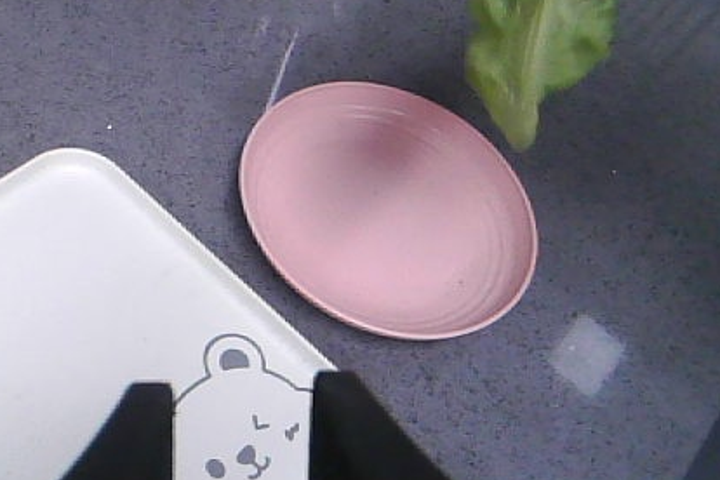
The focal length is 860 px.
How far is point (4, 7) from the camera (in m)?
0.592
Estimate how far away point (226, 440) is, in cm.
44.7
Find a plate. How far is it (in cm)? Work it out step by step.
Position in the image: (393, 218)
Edge pixels: (256, 124), (518, 298)
Size in pixels = √((518 − 256)² + (298 − 124)²) = 315 px
Physical size ≈ 19.5 cm
Distance = focal length × physical size / size in pixels = 860 × 19.5 / 315 = 53.2 cm
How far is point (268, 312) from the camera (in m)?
0.484
